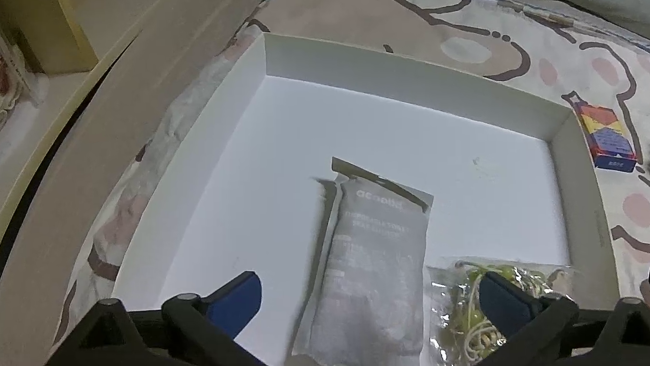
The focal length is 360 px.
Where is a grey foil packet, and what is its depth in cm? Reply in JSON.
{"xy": [371, 270], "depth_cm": 22.2}
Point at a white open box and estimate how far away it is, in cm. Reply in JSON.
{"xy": [415, 81], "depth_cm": 32.5}
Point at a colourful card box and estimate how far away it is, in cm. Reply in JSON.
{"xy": [608, 139], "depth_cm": 33.9}
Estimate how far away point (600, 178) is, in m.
0.327
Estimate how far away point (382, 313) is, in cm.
20.7
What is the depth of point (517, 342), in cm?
7.3
